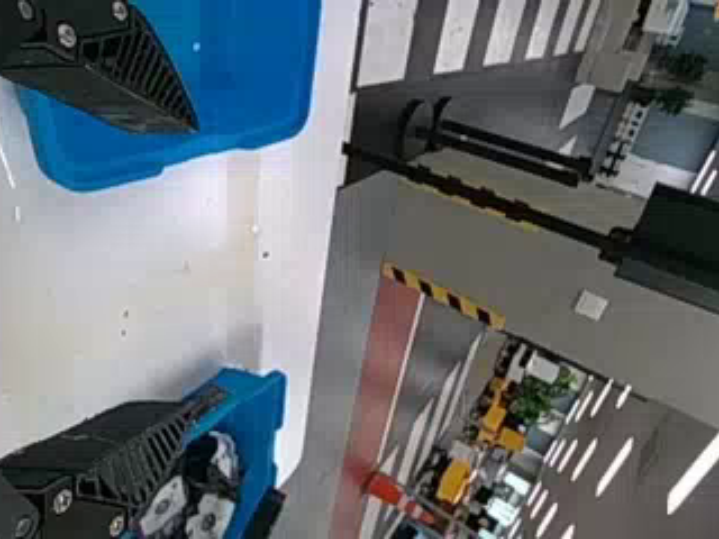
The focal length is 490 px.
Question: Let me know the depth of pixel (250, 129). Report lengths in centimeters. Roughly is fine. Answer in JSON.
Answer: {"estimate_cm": 41}

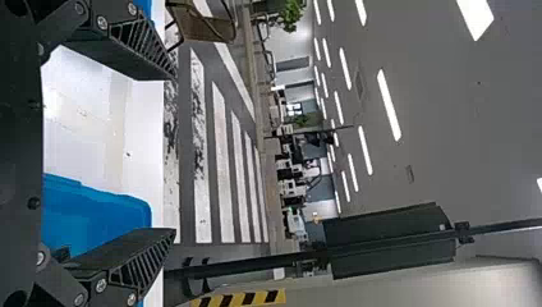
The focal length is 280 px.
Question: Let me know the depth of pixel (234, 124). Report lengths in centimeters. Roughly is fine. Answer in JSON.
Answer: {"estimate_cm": 489}

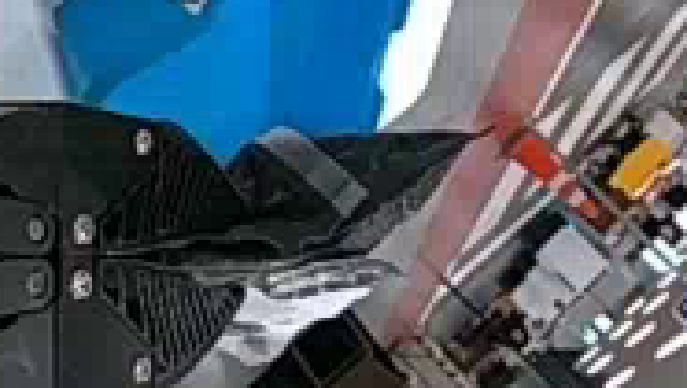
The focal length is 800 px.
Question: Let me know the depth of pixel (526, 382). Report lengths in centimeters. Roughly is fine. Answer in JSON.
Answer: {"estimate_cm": 801}

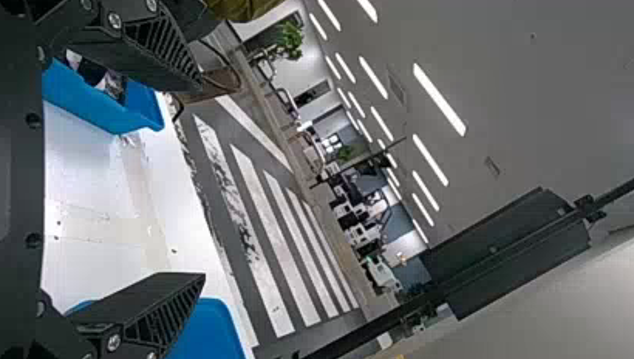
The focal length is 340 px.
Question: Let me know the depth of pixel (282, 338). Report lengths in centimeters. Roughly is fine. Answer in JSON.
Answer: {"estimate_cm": 260}

